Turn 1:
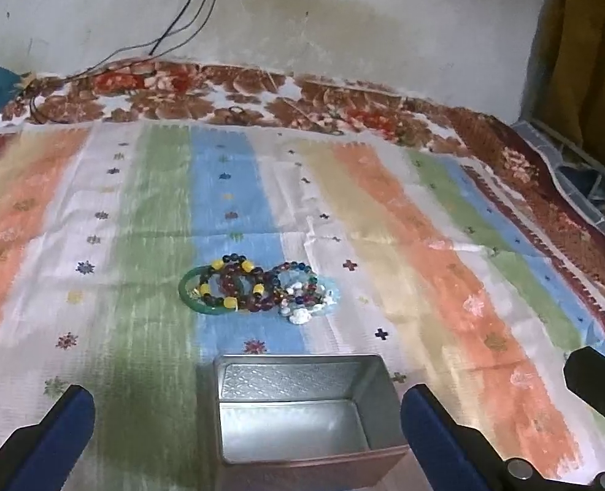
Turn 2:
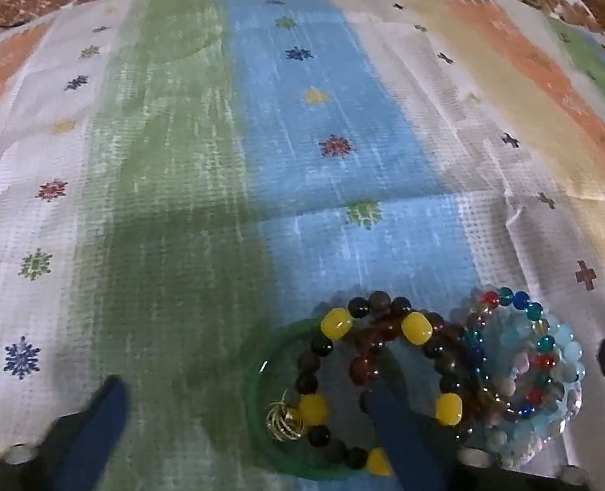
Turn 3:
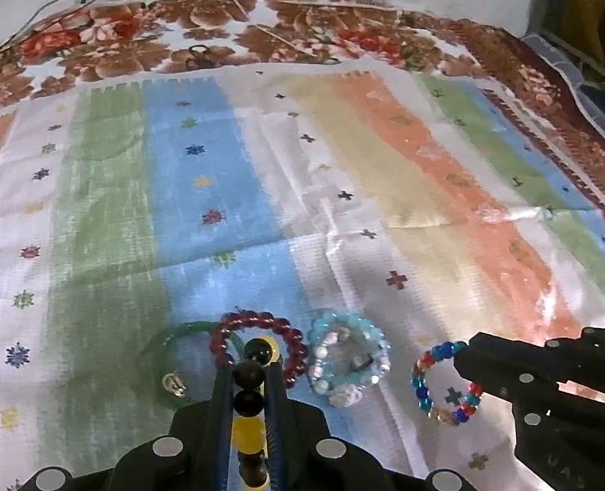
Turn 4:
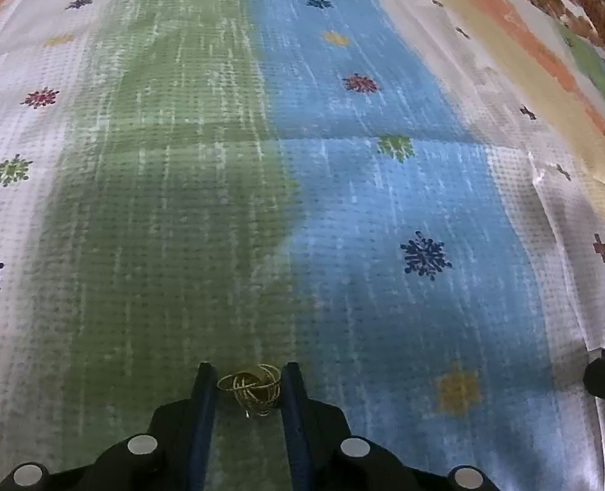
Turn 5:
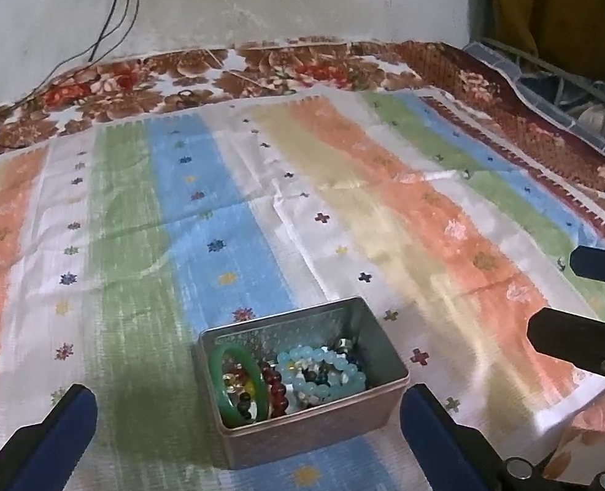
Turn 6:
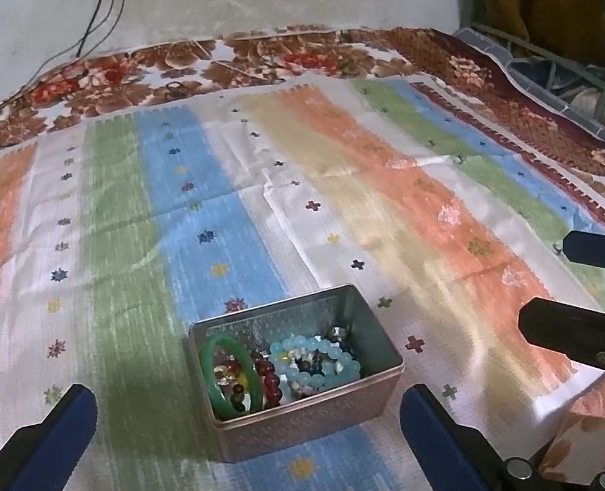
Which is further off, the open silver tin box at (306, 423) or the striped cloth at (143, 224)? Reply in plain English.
It would be the striped cloth.

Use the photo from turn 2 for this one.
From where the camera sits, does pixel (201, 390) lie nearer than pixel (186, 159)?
Yes.

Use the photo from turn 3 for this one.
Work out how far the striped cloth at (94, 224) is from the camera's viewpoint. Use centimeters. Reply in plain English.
The depth is 32.6 centimetres.

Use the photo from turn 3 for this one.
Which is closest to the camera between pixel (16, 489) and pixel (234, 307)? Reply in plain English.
Pixel (16, 489) is nearer.

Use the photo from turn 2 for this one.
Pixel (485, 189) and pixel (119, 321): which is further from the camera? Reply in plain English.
Pixel (485, 189) is further away.

